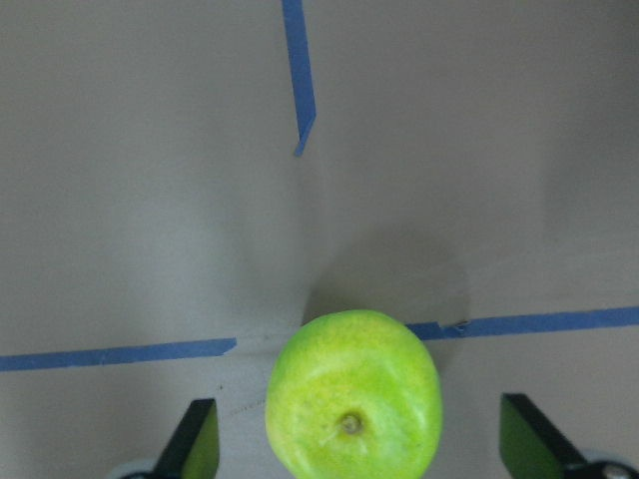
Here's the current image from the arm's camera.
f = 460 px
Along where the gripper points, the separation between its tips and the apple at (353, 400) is 0.03 m.
